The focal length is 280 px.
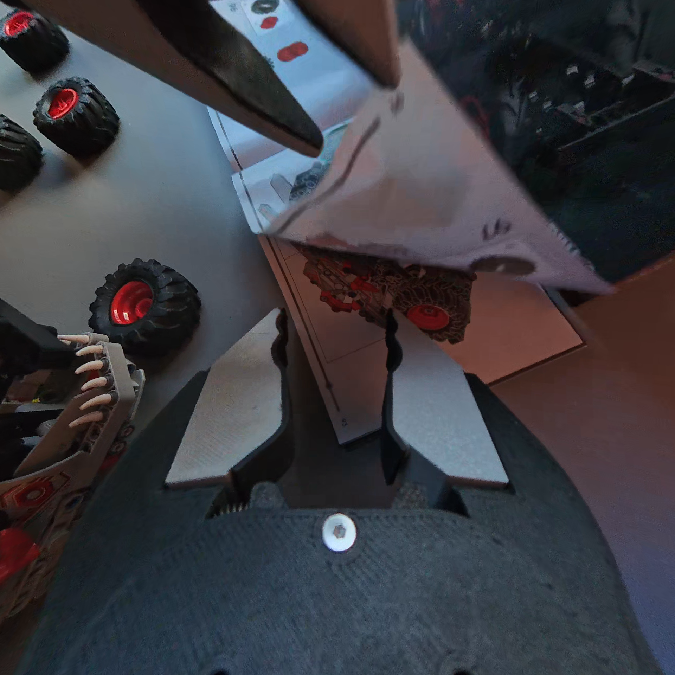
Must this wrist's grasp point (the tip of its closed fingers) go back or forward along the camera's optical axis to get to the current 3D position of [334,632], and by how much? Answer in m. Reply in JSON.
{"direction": "back", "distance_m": 0.113}

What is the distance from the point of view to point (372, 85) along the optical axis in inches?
7.41

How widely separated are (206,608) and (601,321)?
182mm

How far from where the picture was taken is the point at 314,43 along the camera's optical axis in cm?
21.6

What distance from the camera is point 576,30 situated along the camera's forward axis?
8.8cm

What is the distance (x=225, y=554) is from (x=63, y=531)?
0.137 meters

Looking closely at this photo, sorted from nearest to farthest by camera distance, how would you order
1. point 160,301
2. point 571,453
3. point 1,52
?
point 571,453
point 160,301
point 1,52

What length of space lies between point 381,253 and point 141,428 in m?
0.167

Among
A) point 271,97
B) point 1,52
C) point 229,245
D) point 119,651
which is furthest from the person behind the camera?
point 1,52

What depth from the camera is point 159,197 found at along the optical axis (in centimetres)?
21.0

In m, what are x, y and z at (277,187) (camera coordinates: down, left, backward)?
(-0.093, 0.037, -0.176)

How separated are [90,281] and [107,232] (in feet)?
0.131

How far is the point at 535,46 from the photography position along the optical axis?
101 millimetres

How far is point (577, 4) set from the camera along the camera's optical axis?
0.084 m

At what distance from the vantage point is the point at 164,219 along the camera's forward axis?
203 millimetres

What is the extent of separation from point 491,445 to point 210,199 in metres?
0.222

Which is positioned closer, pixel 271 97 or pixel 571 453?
pixel 271 97

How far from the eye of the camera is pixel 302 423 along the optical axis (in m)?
0.147

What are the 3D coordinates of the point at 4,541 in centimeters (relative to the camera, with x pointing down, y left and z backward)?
(7.1, 11.6, -9.8)

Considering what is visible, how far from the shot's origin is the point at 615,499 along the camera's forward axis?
11.7 cm

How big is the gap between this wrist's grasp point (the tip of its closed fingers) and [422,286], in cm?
4.9

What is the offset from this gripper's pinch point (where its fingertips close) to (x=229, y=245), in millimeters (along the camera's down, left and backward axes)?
(-47, 71, -35)

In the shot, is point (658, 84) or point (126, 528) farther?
point (658, 84)

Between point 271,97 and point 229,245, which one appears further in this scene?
point 229,245

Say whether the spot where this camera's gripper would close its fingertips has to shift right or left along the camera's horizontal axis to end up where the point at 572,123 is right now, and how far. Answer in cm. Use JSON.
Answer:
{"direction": "right", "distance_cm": 8.4}

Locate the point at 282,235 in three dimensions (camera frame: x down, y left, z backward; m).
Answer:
(-0.062, 0.033, -0.171)
